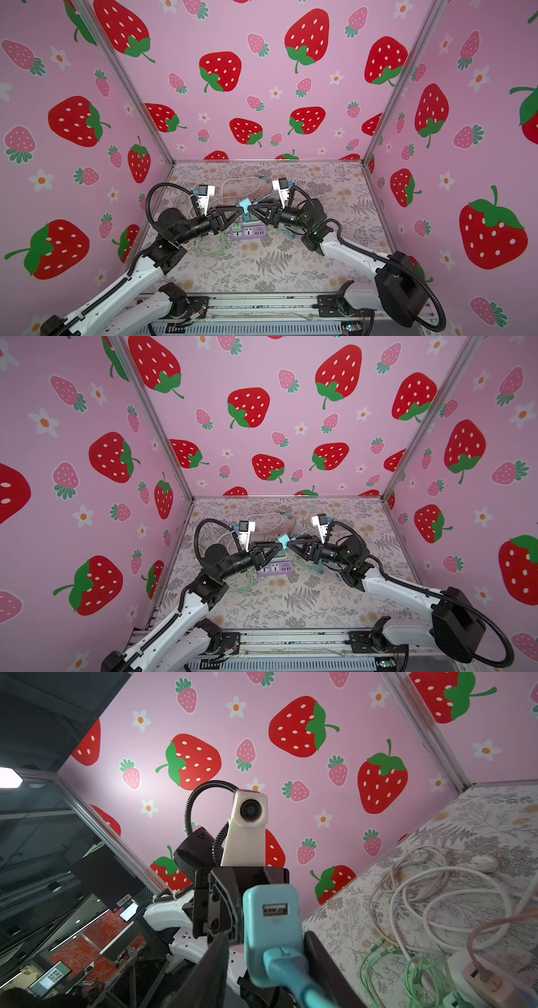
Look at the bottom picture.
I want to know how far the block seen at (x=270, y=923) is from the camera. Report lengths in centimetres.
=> Approximately 8.4 centimetres.
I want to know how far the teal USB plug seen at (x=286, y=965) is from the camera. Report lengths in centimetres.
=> Approximately 7.6 centimetres.
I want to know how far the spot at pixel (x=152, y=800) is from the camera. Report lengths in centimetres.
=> Approximately 66.7 centimetres.
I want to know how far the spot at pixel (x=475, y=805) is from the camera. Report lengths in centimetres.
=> Approximately 51.2 centimetres.
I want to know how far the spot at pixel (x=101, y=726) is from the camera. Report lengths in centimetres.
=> Approximately 62.3 centimetres.
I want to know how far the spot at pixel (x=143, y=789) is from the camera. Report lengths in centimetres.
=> Approximately 66.0 centimetres.
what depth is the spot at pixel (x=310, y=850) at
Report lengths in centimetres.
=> Approximately 69.1 centimetres.
